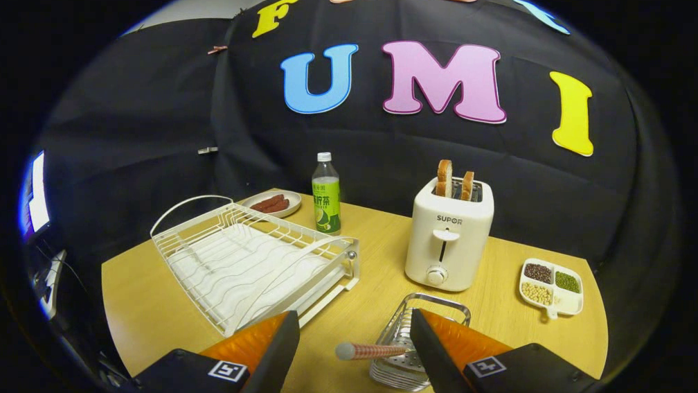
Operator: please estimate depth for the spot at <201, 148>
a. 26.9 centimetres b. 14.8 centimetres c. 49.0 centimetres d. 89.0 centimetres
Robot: d.
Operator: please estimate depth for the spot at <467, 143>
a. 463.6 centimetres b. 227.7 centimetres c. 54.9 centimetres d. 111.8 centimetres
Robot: c.
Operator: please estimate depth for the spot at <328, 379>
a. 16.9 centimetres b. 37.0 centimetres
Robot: a.
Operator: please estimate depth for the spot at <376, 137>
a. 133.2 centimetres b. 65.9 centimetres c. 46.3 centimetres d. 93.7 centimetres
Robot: b.
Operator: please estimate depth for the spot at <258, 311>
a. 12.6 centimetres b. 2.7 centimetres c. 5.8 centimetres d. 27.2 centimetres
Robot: d.
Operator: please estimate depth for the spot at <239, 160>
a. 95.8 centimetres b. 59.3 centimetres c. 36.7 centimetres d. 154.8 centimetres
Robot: a.
